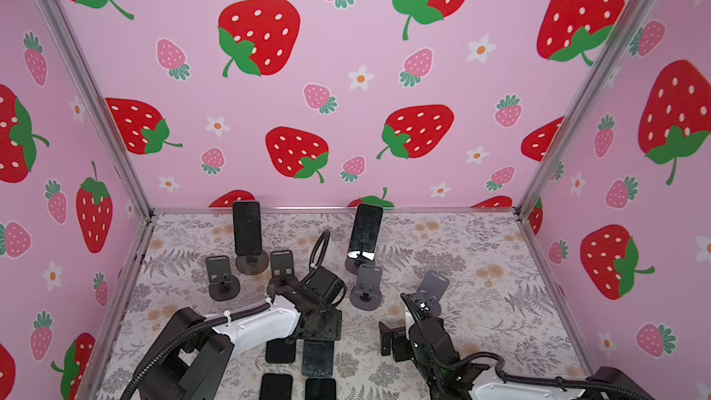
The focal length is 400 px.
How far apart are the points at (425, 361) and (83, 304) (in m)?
0.822
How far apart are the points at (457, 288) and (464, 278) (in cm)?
4.3
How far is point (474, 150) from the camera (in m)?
1.110
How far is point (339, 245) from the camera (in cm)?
115.1
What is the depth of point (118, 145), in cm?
105.5
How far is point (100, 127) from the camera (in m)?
0.999
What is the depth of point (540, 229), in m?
1.202
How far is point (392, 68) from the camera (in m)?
0.935
